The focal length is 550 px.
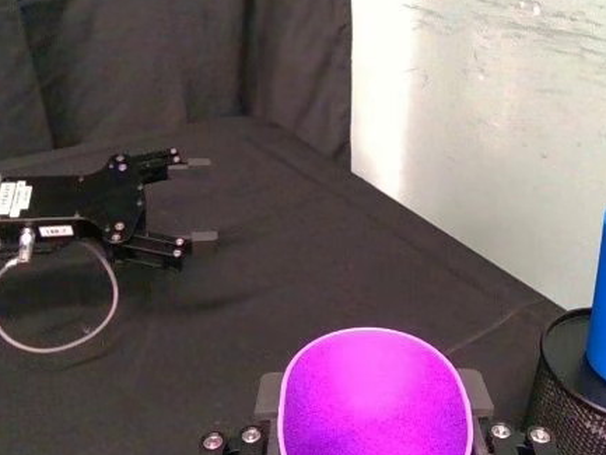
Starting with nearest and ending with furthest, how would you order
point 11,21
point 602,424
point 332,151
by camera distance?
point 602,424, point 11,21, point 332,151

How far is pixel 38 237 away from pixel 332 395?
0.980ft

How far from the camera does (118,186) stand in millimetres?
413

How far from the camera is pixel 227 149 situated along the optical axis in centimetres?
78.7

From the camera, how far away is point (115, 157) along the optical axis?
434 mm

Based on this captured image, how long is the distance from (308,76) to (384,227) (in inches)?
16.53

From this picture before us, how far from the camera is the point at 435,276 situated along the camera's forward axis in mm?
518

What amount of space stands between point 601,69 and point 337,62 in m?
0.41

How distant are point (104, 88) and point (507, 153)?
0.61m

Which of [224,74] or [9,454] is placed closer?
[9,454]

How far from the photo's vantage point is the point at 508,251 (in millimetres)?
891

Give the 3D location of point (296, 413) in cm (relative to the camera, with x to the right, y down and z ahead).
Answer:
(-0.2, 5.4, 16.2)

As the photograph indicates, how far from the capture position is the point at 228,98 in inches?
35.04

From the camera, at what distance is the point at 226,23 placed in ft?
2.73

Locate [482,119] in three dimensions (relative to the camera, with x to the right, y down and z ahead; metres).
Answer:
(0.287, -0.172, 0.864)

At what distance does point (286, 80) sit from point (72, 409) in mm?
669

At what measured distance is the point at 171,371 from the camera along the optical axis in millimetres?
419

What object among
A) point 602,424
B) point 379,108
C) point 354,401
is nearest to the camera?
point 354,401

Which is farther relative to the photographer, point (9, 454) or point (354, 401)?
point (9, 454)

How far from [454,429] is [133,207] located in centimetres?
30.5

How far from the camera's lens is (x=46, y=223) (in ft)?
1.27

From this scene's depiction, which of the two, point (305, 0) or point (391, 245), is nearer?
point (391, 245)

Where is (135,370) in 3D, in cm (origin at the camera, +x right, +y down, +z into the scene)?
(-12.5, 10.7, 41.9)
